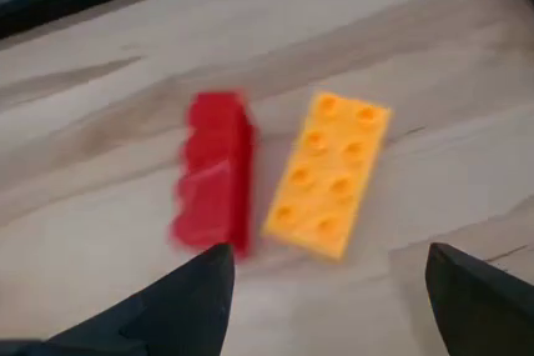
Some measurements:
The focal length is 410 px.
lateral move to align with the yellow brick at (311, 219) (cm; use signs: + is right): -0.3
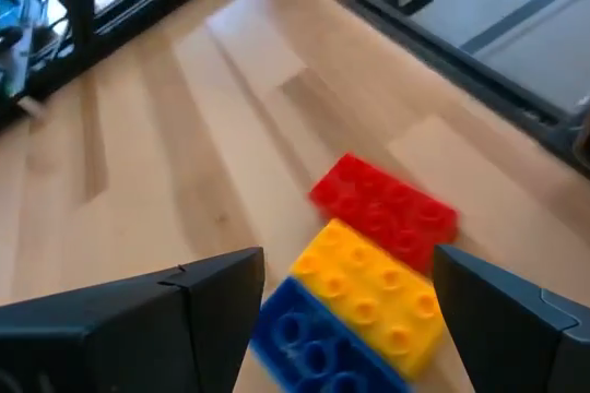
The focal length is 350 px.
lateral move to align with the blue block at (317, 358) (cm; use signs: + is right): -0.9
